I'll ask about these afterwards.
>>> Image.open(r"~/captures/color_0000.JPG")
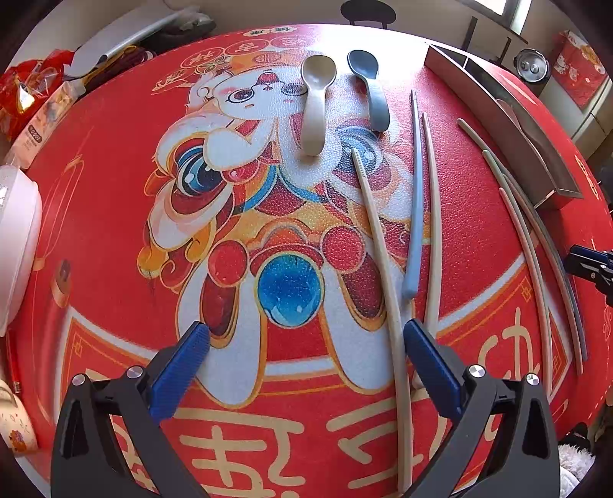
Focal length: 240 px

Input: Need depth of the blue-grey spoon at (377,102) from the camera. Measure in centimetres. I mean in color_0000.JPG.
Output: 15.7
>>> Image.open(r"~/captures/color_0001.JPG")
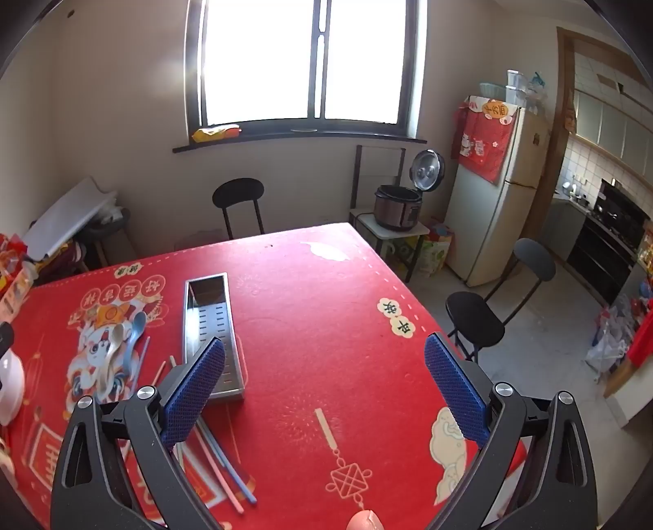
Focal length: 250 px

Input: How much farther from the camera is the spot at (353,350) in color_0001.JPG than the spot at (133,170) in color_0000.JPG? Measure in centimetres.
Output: 27.6
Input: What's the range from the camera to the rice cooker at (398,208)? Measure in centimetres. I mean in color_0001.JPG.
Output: 130.4
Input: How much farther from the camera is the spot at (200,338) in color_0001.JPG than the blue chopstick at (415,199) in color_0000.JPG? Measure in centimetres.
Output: 29.4
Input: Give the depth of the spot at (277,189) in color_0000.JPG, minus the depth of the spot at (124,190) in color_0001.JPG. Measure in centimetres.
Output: -85.7
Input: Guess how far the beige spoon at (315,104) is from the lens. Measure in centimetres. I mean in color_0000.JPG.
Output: 15.0
